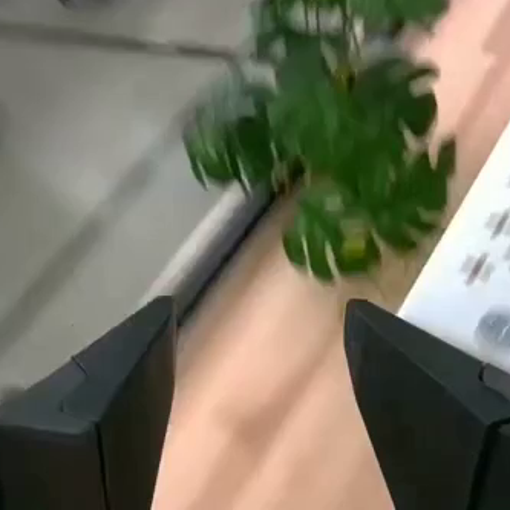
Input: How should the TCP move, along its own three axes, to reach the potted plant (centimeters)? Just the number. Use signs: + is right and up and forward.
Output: (+4.4, +2.6, +16.7)
